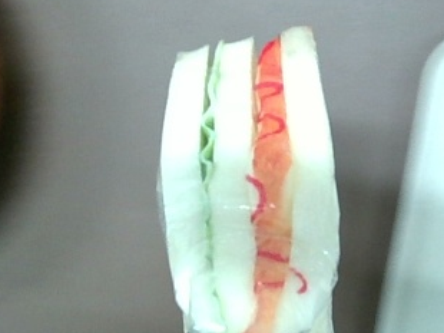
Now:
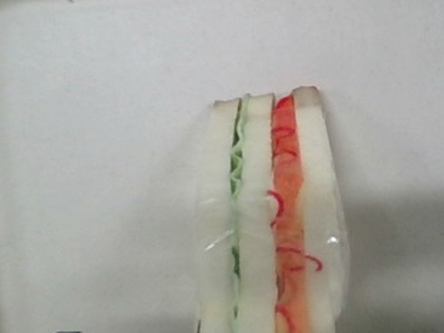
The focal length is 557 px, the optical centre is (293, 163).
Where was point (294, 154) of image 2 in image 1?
moved
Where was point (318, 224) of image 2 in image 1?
moved
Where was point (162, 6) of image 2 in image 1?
out of view
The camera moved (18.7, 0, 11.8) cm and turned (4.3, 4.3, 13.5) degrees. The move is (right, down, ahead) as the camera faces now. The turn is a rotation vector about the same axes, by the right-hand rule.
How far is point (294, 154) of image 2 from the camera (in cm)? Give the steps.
In image 1: it moved, so can't triangulate
Depth by eye ≈ 21.4 cm
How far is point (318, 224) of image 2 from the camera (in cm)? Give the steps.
In image 1: it moved, so can't triangulate
Depth by eye ≈ 19.5 cm
